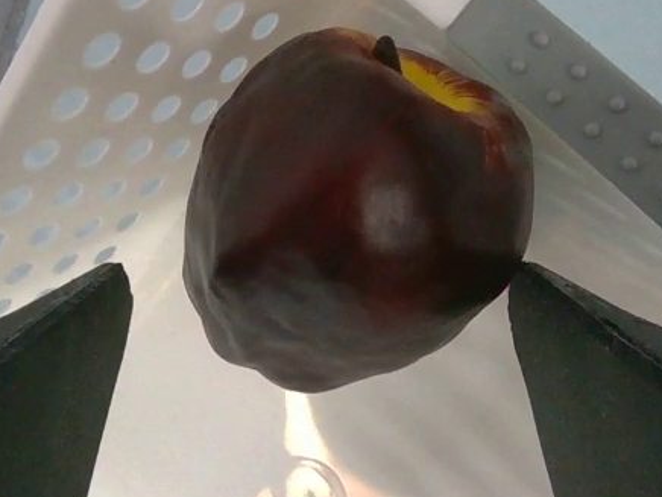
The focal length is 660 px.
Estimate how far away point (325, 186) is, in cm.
10.8
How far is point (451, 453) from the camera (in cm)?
18.3
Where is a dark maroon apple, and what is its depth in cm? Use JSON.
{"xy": [357, 207], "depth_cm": 10.7}
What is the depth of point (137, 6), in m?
0.13
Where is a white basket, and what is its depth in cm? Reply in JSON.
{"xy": [403, 453], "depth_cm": 18.9}
